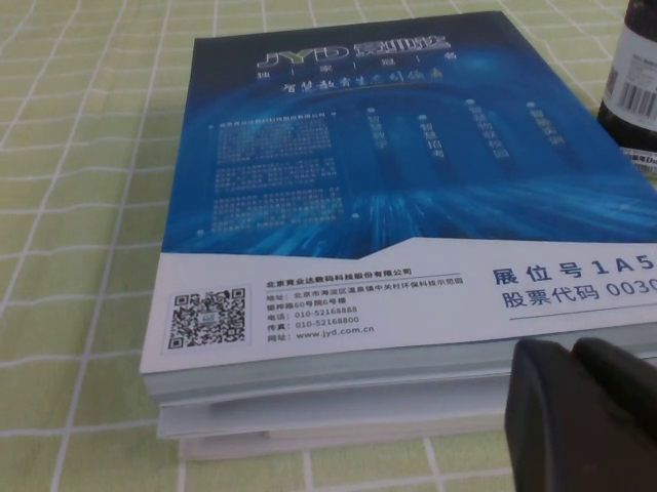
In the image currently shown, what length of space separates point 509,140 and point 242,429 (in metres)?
0.18

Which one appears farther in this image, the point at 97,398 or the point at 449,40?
the point at 449,40

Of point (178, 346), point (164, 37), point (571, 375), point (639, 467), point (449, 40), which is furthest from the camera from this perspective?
point (164, 37)

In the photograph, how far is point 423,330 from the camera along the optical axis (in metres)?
0.22

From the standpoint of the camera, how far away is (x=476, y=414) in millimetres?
241

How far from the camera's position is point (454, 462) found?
0.24 meters

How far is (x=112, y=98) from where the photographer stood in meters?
0.48

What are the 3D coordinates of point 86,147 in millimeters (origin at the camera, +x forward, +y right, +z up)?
(426, -160, 73)

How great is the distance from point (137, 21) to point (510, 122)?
0.42m

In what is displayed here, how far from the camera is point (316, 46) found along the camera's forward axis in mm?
392

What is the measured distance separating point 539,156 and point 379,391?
13.5cm

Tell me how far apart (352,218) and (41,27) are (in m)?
0.48

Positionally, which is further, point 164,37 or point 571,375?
point 164,37

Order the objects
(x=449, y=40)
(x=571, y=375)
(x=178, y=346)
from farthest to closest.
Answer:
(x=449, y=40) → (x=178, y=346) → (x=571, y=375)

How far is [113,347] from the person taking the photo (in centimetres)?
28.8

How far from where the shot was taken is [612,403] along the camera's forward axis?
0.09 metres

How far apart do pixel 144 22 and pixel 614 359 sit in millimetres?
593

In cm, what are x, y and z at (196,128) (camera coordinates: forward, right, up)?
(32.9, -6.6, 6.6)

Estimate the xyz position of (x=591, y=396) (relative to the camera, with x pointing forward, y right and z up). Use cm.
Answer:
(8.9, 3.8, -2.0)

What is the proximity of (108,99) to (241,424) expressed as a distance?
1.086ft

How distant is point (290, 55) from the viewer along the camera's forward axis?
1.265 ft

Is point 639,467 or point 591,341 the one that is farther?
point 591,341

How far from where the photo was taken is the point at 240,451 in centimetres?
24.4
